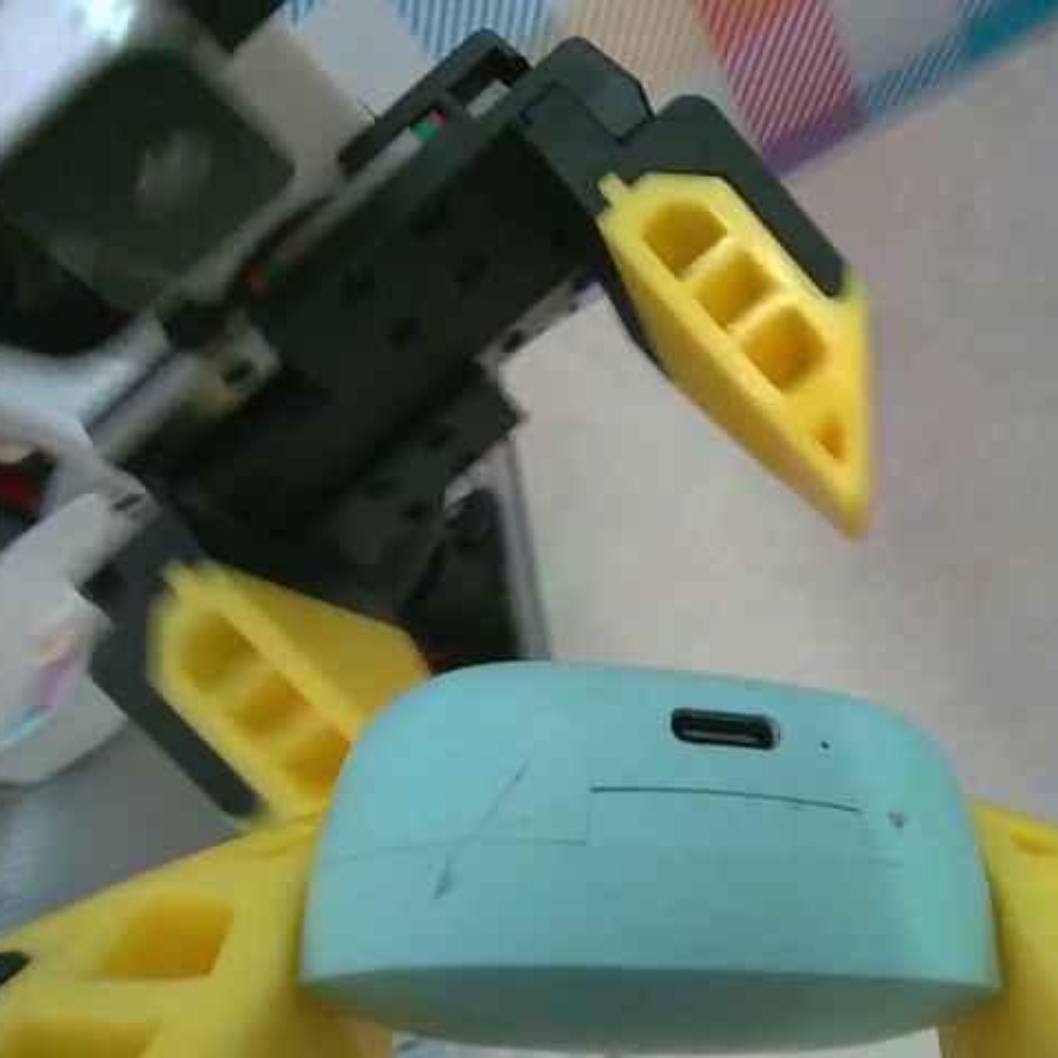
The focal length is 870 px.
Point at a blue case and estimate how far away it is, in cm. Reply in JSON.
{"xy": [580, 858], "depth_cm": 5.9}
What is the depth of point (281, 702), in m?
0.129
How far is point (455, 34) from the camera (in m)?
0.587
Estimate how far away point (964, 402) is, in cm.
47.7
